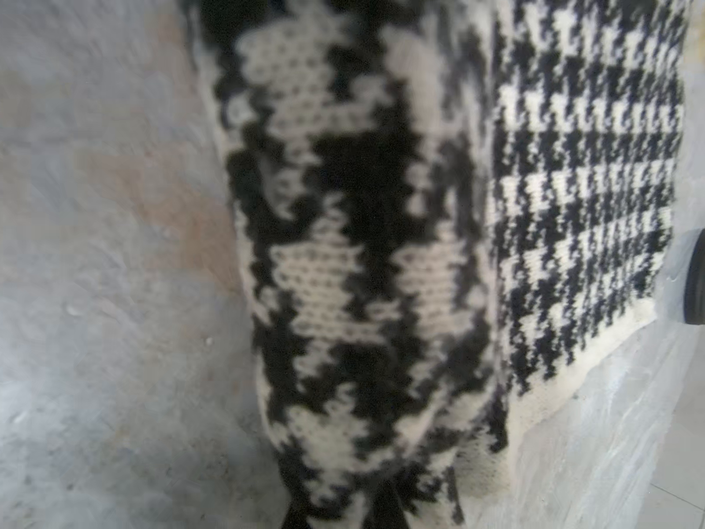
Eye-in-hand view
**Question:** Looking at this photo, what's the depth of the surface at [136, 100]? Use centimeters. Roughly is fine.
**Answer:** It's roughly 6 cm from the lens.

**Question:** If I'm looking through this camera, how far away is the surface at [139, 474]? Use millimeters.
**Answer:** 68 mm or so.

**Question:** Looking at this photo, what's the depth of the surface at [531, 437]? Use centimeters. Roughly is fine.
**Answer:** Somewhere near 18 cm.

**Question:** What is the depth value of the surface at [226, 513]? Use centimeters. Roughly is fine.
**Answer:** Somewhere near 8 cm.

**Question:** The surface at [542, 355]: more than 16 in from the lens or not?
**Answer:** No

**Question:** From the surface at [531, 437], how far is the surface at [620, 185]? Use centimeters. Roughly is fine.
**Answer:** About 15 cm.

